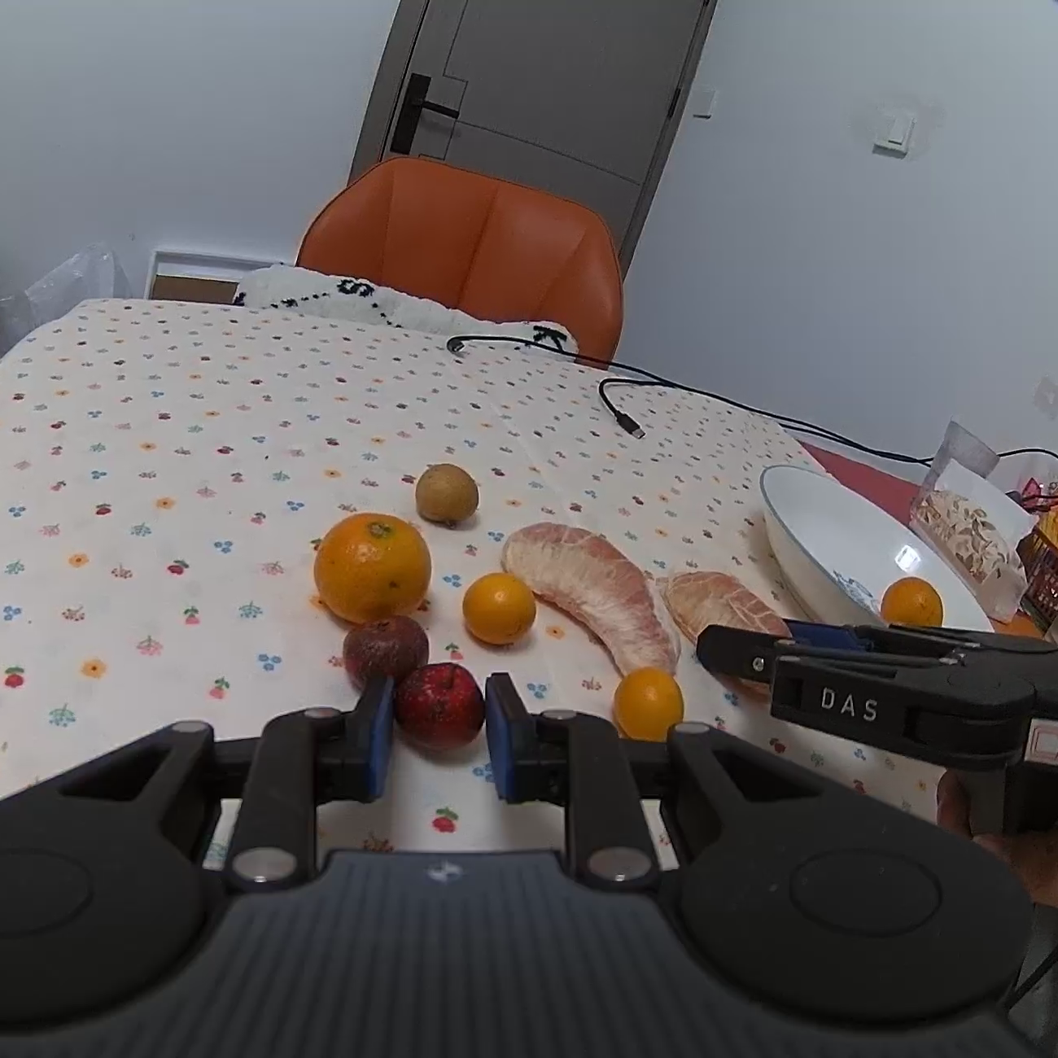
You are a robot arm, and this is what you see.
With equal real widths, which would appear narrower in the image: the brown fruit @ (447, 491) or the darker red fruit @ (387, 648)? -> the brown fruit
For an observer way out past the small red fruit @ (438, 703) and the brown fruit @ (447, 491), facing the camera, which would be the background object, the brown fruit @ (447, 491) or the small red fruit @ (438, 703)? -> the small red fruit
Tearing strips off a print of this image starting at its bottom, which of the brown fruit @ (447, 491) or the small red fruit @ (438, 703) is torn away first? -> the small red fruit
